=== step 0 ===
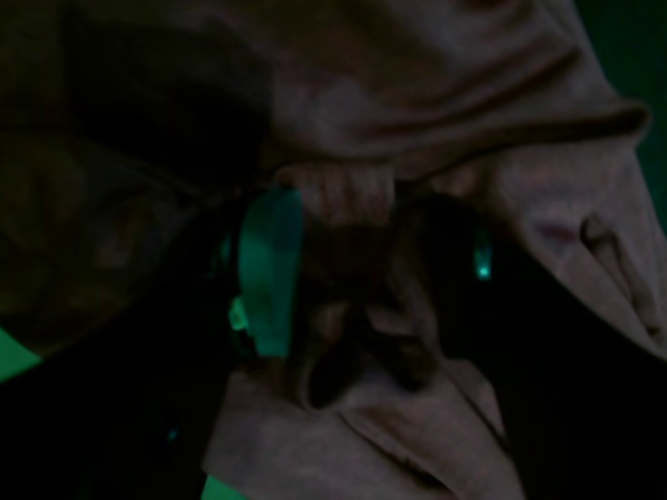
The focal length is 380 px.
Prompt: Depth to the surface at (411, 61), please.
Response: ~9.2cm.

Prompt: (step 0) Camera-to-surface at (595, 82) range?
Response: ~9.4cm.

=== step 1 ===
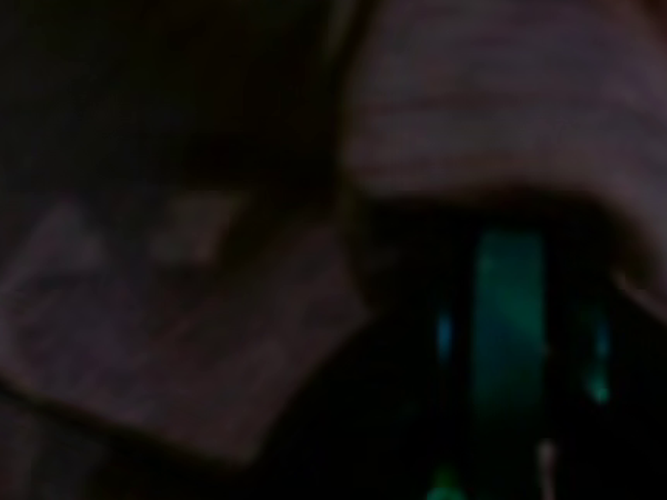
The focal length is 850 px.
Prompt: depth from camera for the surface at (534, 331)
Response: ~8.9cm.

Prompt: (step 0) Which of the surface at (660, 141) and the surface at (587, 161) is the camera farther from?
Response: The surface at (660, 141).

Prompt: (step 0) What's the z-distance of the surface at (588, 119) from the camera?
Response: ~9.7cm.

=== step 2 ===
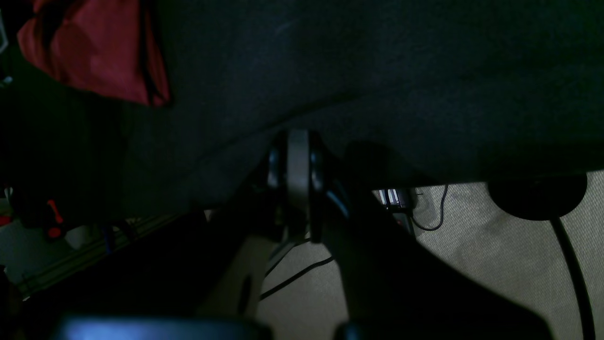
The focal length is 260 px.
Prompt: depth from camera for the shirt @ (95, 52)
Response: ~24.5cm.

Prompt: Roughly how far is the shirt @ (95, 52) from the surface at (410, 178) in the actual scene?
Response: ~30.2cm.

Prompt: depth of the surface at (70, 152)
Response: ~39.6cm.

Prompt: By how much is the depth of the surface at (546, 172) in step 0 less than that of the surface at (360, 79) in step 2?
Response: 4.0cm.

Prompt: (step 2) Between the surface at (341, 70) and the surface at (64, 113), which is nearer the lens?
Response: The surface at (341, 70).

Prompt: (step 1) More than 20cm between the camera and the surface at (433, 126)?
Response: Nope.

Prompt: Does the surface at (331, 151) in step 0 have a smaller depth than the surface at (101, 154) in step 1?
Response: Yep.

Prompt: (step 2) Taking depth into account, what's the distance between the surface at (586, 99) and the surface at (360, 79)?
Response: ~9.1cm.

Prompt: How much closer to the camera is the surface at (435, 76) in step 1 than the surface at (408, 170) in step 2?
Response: 3.2cm.

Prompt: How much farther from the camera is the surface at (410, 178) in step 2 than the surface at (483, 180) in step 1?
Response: 3.2cm.

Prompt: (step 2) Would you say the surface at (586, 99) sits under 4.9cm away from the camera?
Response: Nope.

